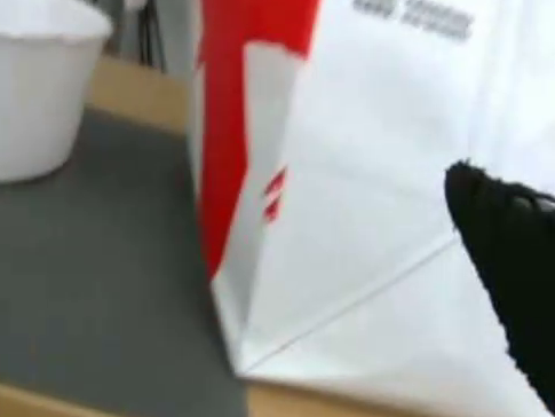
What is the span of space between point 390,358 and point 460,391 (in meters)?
0.045

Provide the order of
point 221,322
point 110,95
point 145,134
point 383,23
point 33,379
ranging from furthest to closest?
point 110,95 > point 145,134 > point 221,322 > point 383,23 > point 33,379

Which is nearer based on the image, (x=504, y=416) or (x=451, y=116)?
(x=451, y=116)

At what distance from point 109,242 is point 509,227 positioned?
316 millimetres

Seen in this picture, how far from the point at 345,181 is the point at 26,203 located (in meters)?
0.233

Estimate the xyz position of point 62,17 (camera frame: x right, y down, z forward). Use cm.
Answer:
(-21.0, -14.0, 51.2)

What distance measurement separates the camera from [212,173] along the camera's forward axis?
332 mm

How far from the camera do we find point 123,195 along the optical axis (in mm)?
449

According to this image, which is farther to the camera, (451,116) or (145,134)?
(145,134)

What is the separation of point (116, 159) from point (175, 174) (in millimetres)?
58

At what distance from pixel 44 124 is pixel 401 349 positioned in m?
0.268

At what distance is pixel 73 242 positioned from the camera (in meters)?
0.364

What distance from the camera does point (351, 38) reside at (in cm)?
28.2

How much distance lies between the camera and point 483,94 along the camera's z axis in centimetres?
29.9

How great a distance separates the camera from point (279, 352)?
1.032ft

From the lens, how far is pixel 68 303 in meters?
0.311

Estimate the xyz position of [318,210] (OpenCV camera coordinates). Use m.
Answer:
(0.020, 0.001, 0.298)

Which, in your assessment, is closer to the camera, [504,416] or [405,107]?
[405,107]

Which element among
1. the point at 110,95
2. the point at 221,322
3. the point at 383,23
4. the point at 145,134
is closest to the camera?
the point at 383,23

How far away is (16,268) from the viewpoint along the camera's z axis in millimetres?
317

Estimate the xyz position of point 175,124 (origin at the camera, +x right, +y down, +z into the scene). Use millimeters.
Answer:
(-125, -77, 663)

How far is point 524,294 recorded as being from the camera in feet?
0.351

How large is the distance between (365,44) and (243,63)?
64 millimetres
